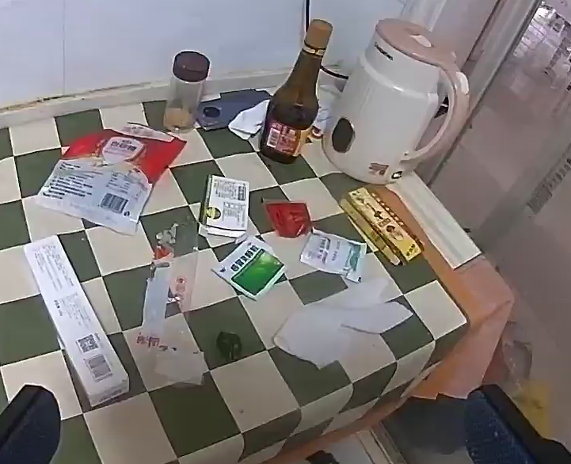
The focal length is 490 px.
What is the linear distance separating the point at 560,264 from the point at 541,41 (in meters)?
0.433

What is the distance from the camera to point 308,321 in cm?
53.6

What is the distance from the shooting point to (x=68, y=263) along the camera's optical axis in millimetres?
496

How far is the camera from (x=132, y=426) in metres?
0.405

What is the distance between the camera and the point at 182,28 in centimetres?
66.1

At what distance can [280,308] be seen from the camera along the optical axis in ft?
1.773

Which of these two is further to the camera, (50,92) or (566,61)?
(566,61)

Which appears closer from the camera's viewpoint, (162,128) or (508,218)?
(162,128)

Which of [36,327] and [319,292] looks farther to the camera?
[319,292]

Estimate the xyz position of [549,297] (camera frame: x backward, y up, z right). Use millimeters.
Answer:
(-879, -131, 544)

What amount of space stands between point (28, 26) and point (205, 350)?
1.540 ft

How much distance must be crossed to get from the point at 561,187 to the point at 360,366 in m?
0.589

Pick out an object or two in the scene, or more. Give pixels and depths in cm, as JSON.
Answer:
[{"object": "worktop", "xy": [177, 444], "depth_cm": 40.8}, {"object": "small green scrap", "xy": [229, 344], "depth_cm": 49.2}, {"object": "long white box", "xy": [76, 321], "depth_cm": 45.5}]

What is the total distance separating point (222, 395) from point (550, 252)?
0.733 metres

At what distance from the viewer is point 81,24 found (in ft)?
1.868

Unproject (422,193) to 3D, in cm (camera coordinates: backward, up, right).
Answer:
(-76.2, 6.3, 22.4)

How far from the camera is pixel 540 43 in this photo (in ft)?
2.548

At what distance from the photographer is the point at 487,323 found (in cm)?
63.3
